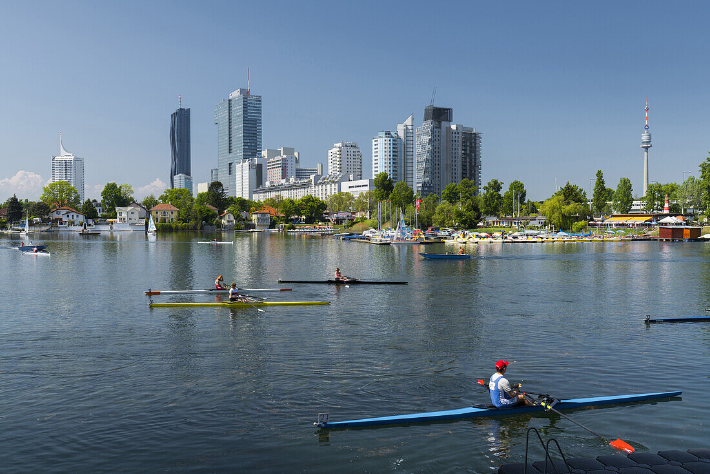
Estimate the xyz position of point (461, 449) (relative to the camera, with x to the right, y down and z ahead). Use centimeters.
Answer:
(347, 690, 1540)

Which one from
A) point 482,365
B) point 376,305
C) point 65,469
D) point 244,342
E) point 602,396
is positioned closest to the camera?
point 65,469

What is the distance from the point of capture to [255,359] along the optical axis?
24.3 metres

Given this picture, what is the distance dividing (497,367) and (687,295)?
124ft

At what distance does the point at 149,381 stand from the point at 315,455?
32.7 feet

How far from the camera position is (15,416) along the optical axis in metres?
17.4

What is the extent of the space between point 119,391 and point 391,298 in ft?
86.9

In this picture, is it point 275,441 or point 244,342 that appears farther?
point 244,342

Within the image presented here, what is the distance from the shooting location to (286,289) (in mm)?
44031

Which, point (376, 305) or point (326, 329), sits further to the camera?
point (376, 305)

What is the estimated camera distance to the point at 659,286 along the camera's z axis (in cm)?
5038

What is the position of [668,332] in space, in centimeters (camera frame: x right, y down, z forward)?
(1985, 607, 3005)

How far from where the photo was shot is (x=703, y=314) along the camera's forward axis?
3547 cm

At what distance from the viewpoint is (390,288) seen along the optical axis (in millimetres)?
48562

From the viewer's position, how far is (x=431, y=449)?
50.3ft

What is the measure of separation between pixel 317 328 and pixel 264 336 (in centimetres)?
359

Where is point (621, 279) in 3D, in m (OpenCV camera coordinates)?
(31.43, 4.99, 56.00)

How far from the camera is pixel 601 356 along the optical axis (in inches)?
974

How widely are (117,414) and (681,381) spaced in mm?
23571

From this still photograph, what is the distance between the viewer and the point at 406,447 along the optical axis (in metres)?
15.4

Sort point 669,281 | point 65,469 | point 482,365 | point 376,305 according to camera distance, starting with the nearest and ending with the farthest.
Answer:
1. point 65,469
2. point 482,365
3. point 376,305
4. point 669,281

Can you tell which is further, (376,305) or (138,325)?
(376,305)

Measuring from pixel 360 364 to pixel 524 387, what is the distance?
760 centimetres
